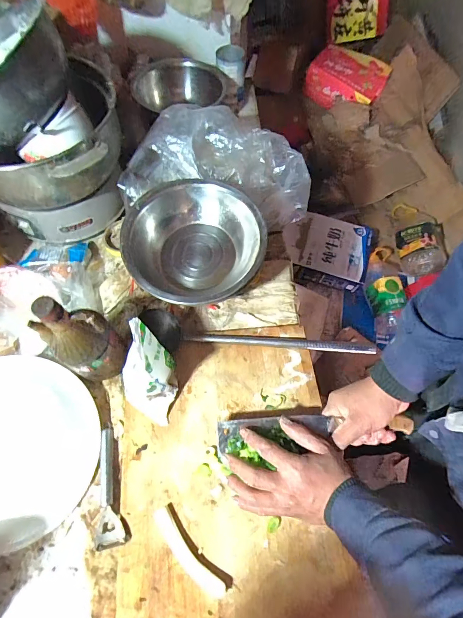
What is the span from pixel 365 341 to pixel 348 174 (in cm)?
78.0

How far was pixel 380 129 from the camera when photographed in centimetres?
157.0

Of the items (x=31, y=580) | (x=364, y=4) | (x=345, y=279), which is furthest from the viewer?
(x=364, y=4)

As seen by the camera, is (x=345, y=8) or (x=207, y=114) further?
(x=345, y=8)

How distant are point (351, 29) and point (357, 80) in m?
0.536

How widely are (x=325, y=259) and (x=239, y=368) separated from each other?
2.971 feet

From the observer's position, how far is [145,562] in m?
0.444

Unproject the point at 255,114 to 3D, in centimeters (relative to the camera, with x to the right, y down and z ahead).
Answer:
(6.9, -54.8, 93.5)

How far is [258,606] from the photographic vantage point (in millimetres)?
428

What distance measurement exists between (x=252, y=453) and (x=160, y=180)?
20.85 inches

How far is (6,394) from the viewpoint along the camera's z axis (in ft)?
1.738

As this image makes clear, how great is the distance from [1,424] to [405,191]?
1.639 metres

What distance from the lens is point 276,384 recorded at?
22.29 inches

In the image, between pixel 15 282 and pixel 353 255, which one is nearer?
pixel 15 282

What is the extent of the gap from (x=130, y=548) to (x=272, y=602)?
19.9cm

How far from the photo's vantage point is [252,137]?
2.528 feet

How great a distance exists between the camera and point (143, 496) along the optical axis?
1.574 feet

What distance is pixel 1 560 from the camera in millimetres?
456

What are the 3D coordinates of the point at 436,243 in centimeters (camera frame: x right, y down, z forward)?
(81.2, -26.1, 131.4)

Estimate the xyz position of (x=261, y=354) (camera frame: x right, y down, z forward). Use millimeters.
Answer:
(52, 80, 585)

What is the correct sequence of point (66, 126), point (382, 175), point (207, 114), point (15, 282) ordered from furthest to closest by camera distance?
point (382, 175), point (207, 114), point (15, 282), point (66, 126)

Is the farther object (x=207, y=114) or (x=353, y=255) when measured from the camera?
(x=353, y=255)

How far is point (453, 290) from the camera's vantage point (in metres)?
0.405
